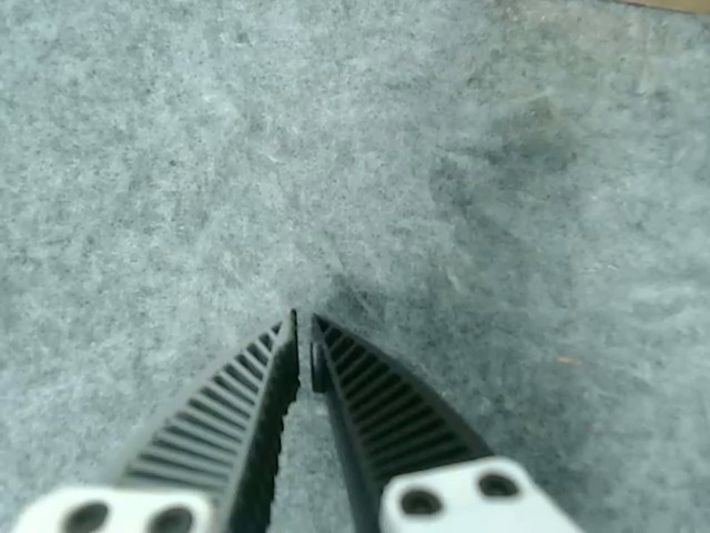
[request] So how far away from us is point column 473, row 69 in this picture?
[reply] 16.8 cm
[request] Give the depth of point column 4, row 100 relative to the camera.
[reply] 16.5 cm
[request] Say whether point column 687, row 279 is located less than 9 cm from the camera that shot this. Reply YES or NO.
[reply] NO
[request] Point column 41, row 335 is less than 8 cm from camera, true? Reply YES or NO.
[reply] NO
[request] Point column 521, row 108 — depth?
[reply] 16.8 cm
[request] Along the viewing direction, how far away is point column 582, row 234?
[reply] 15.7 cm
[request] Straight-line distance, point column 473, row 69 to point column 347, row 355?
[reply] 11.3 cm
